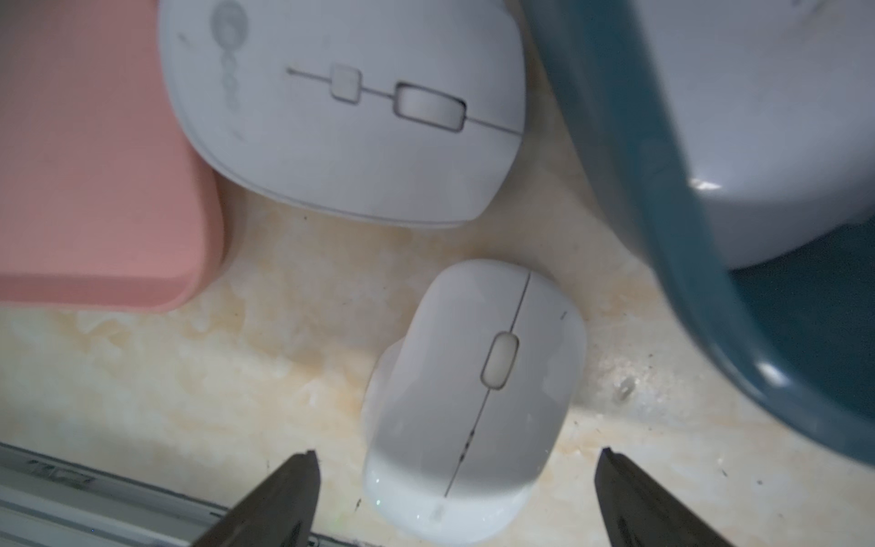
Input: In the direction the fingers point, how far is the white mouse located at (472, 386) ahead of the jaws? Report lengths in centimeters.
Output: The approach depth from the fingertips to the white mouse located at (472, 386) is about 0.5 cm.
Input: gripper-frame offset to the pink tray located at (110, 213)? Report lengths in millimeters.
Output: Using the gripper's own axes, the move from the fingertips to the pink tray located at (110, 213) is 124 mm to the left, 60 mm up and 50 mm forward.
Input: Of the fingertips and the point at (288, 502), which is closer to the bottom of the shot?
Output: The point at (288, 502) is nearer the bottom of the shot than the fingertips.
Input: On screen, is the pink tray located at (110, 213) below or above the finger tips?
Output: The pink tray located at (110, 213) appears above the finger tips in the shot.
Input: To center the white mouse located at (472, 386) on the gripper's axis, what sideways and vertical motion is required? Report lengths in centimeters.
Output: To line the gripper up with the white mouse located at (472, 386) in its own frame, it should move 0.8 cm to the right and 2.3 cm up.
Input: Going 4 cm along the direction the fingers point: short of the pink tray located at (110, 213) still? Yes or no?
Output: yes
